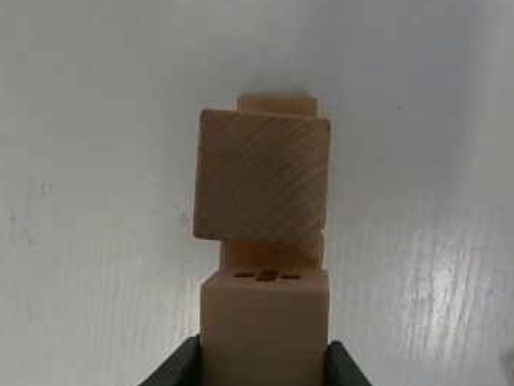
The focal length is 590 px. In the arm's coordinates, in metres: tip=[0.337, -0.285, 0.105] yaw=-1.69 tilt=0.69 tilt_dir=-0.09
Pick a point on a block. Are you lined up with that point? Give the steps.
Block: at (264, 337)
Where the gripper would land if lowered straight down: (265, 350)
Offset right in the picture ≈ 0.000 m
Offset up in the picture ≈ 0.007 m
Picture right, in the arm's axes = (cos(yaw), sin(yaw)) = (cos(-1.69), sin(-1.69)) = (-0.119, -0.993)
Picture up, in the arm's axes = (-sin(yaw), cos(yaw)) = (0.993, -0.119)
Move = offset right × picture right + offset up × picture up = 0.000 × (-0.119, -0.993) + 0.007 × (0.993, -0.119) = (0.007, -0.001) m
New position = tip + move = (0.337, -0.285) + (0.007, -0.001) = (0.344, -0.286) m
Length of the move = √(0.007² + (-0.001)²) = 0.007 m
Lined up (within 0.02 m)? 0.007 < 0.02, so yes
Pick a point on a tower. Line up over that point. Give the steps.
Tower: at (261, 173)
Where the gripper would land if lowered straight down: (265, 350)
Offset right in the picture ≈ 0.000 m
Offset up in the picture ≈ 0.044 m
Picture right, in the arm's axes = (cos(yaw), sin(yaw)) = (cos(-1.69), sin(-1.69)) = (-0.119, -0.993)
Picture up, in the arm's axes = (-sin(yaw), cos(yaw)) = (0.993, -0.119)
Move = offset right × picture right + offset up × picture up = 0.000 × (-0.119, -0.993) + 0.044 × (0.993, -0.119) = (0.044, -0.005) m
New position = tip + move = (0.337, -0.285) + (0.044, -0.005) = (0.381, -0.290) m
Length of the move = √(0.044² + (-0.005)²) = 0.044 m
Lined up already (within 0.02 m)? 0.044 ≥ 0.02, so no
